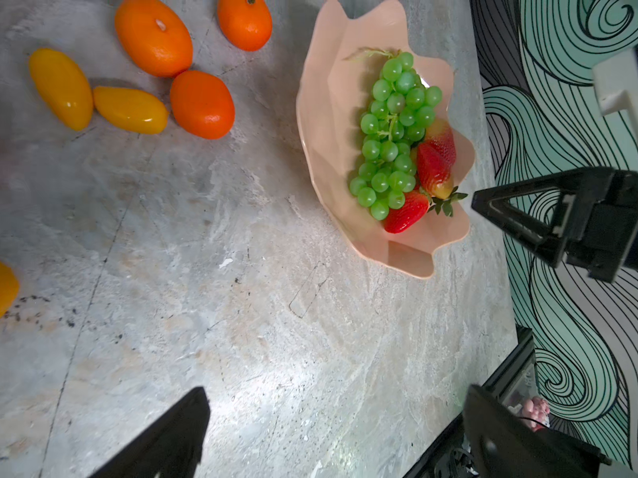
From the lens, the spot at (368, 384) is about 11.5 inches away.
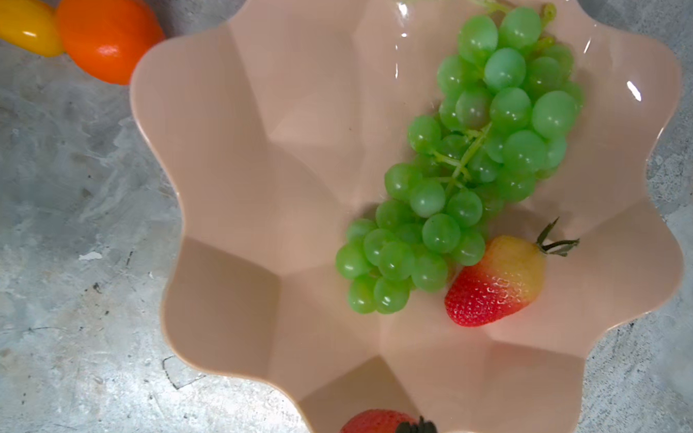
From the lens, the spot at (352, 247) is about 7.4 inches away.
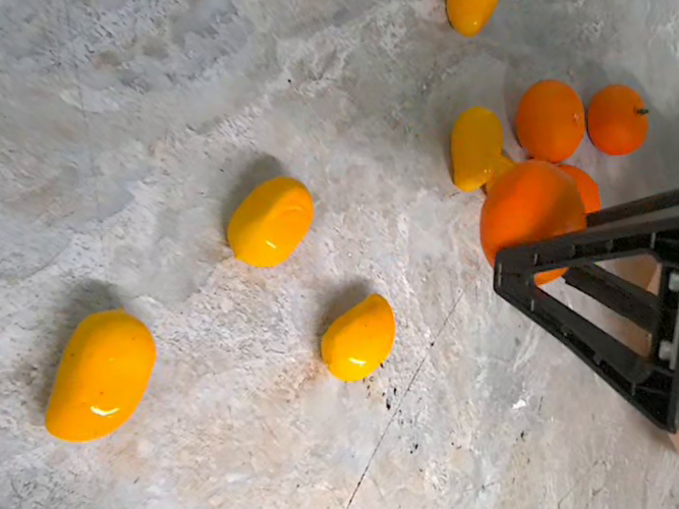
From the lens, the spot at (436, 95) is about 13.3 inches away.
